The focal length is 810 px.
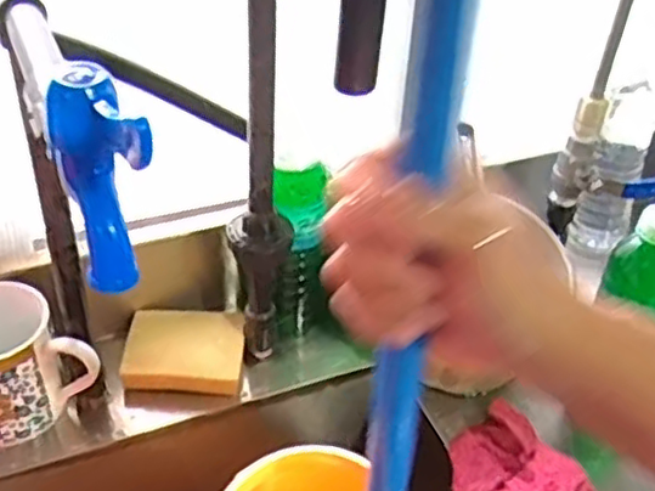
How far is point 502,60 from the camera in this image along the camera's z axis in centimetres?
77.4

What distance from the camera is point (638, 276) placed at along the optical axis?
0.597 metres

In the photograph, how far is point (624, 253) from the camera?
59.8 centimetres

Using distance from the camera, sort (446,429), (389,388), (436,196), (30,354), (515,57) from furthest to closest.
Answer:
(515,57), (446,429), (30,354), (389,388), (436,196)

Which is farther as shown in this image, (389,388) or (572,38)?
(572,38)

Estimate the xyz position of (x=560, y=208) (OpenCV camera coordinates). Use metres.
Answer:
(0.220, -0.035, 0.764)

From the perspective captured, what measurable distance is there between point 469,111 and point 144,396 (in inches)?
16.39

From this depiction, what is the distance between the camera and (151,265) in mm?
729

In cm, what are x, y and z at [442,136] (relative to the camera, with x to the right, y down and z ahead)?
(4.0, -3.8, 28.4)

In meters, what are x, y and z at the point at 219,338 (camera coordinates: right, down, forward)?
(-0.095, 0.082, 0.713)

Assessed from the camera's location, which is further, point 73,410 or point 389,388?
point 73,410

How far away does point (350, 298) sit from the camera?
0.327 metres

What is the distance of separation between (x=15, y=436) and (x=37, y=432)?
17 millimetres

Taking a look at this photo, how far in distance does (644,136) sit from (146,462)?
22.97 inches

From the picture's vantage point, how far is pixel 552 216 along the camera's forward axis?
775 millimetres

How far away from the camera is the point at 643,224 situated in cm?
57.8

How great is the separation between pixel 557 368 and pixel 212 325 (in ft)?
1.465

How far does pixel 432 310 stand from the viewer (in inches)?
12.14

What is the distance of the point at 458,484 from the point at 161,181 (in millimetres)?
428

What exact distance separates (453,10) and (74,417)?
557 mm

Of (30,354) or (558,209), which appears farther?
(558,209)

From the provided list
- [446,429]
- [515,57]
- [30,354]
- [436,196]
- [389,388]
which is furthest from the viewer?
[515,57]

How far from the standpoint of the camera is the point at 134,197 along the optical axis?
84.2 centimetres
